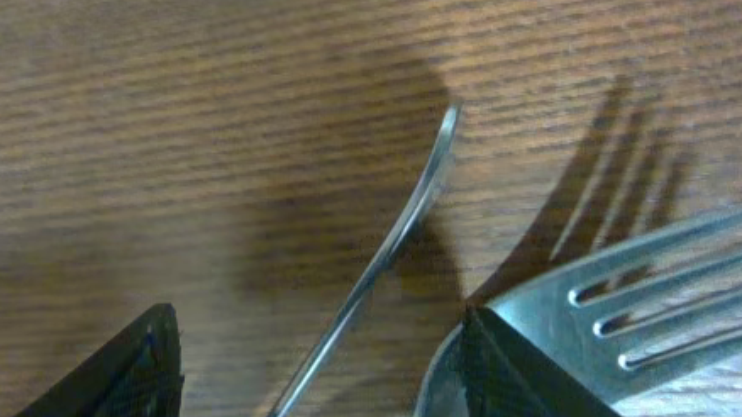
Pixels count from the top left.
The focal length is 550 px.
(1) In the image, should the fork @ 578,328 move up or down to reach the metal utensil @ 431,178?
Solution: Up.
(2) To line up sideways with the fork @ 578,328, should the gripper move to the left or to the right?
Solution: Right.
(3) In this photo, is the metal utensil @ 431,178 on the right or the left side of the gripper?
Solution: Right.
